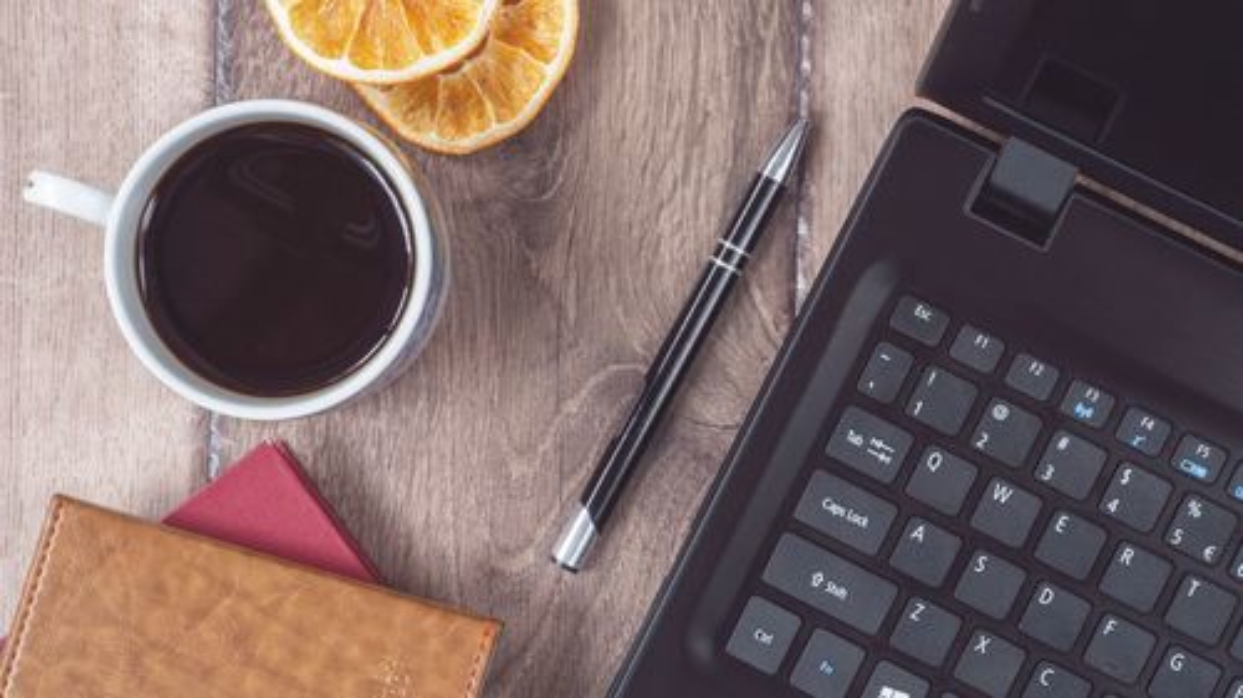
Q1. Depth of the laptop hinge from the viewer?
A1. 23.4 inches.

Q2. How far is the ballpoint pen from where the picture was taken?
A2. 24.8 inches.

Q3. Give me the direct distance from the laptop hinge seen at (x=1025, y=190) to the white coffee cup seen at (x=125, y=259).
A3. 9.3 inches.

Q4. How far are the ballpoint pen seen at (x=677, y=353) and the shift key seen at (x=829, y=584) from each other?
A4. 3.3 inches.

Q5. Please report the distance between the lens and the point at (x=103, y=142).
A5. 25.3 inches.

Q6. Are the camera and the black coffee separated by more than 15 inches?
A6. Yes.

